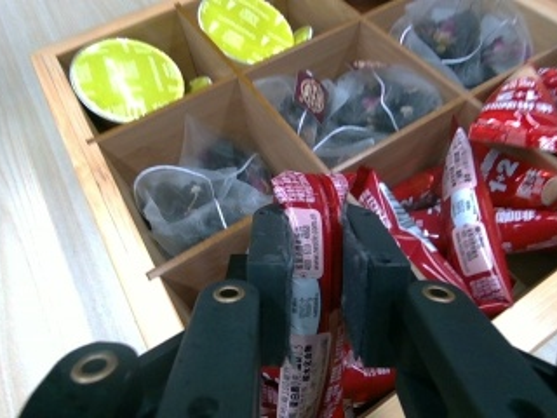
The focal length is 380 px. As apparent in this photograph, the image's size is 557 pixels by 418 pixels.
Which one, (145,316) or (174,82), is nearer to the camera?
(145,316)

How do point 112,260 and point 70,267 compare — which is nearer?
point 112,260

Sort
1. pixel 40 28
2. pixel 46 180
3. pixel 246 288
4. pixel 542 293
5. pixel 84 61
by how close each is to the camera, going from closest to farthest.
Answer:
pixel 246 288, pixel 542 293, pixel 84 61, pixel 46 180, pixel 40 28

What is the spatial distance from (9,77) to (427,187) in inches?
12.84

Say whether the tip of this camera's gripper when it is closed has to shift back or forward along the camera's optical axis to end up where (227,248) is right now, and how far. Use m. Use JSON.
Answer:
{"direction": "forward", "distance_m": 0.019}

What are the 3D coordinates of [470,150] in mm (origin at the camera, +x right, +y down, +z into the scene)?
(69, -21, 135)

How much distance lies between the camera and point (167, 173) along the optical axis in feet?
0.514

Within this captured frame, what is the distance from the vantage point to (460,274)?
0.402 feet

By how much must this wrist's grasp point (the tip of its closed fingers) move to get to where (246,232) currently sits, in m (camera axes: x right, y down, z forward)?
(-0.020, 0.002, 0.019)

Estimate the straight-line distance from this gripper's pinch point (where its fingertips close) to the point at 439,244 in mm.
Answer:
53

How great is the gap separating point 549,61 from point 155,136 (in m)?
0.179

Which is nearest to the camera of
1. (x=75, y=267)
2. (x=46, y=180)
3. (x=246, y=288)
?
(x=246, y=288)

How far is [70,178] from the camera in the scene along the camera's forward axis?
24.2 cm

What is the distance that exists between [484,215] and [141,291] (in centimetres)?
11.4

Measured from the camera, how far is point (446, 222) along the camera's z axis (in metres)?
0.132

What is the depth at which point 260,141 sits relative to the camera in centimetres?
18.1

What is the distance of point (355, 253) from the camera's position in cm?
7.4

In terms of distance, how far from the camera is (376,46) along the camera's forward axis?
18.1 cm

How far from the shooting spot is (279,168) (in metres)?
0.175

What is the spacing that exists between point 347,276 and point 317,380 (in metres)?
0.029

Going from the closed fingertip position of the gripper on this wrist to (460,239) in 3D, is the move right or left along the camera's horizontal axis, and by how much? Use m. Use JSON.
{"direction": "right", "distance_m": 0.051}

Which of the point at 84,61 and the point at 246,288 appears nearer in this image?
the point at 246,288

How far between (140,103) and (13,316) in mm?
130

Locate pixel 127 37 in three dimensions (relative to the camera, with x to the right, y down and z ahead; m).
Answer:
(-0.080, -0.091, 0.199)

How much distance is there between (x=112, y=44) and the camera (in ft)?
0.632

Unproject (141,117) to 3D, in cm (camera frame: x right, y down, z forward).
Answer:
(-5.8, -3.9, 16.0)
